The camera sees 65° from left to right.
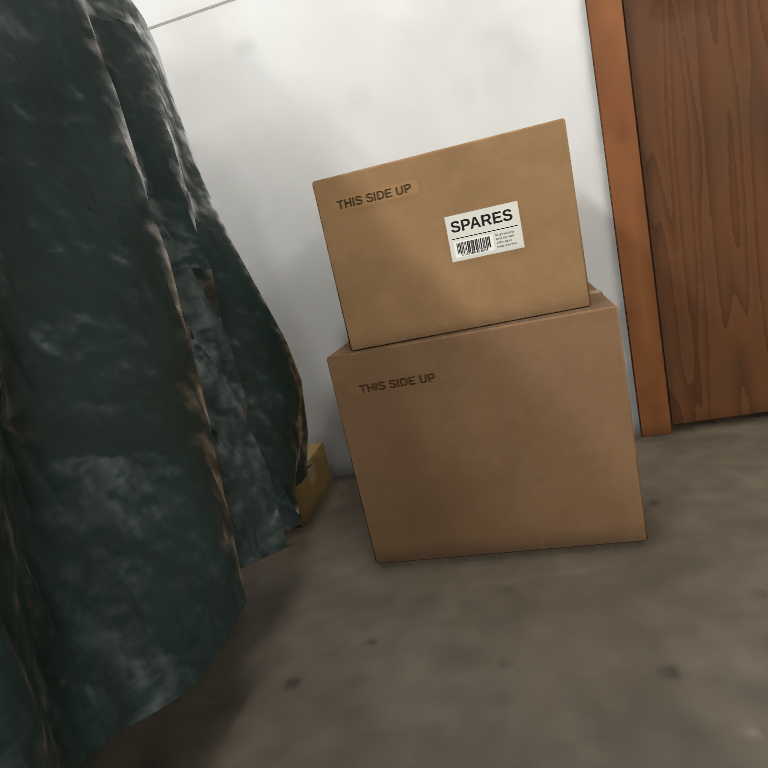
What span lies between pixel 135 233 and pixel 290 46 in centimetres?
92.9

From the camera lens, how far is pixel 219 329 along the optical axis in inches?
34.49

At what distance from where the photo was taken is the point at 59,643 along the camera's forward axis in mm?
560

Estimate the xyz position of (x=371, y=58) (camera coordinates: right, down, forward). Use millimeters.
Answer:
(-29, -758, 1398)

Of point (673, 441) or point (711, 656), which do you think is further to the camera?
point (673, 441)

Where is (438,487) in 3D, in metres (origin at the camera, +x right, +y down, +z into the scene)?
(0.100, 0.190, 1.103)

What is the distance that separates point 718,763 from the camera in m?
0.626

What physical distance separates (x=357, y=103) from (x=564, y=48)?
478 mm

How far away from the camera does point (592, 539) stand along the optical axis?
42.05 inches

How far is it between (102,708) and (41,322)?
38.7cm

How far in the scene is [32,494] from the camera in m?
0.568

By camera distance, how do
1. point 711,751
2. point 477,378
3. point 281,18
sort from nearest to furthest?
point 711,751 < point 477,378 < point 281,18

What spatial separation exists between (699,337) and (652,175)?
1.297 ft

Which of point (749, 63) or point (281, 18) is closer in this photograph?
point (749, 63)

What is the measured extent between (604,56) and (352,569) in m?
1.204

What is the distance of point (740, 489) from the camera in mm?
1150

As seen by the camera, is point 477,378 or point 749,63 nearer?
point 477,378

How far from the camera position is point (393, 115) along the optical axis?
1421 millimetres

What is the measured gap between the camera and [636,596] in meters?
0.912

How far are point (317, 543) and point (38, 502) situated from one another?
31.57 inches

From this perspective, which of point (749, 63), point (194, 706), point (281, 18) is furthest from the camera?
point (281, 18)

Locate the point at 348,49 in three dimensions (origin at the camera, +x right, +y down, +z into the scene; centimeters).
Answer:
(-8.3, -78.2, 140.3)

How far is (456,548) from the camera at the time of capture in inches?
44.40
